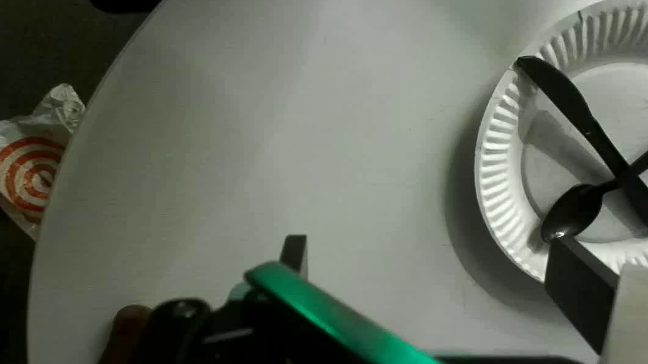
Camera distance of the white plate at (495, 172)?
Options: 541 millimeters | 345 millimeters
345 millimeters
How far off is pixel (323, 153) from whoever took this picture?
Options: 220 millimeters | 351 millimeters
351 millimeters
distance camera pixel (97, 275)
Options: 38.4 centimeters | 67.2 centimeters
38.4 centimeters
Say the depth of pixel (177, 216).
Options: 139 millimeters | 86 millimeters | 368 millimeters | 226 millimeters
368 millimeters
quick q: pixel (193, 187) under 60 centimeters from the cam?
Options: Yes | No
Yes
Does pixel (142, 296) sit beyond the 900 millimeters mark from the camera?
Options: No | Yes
No
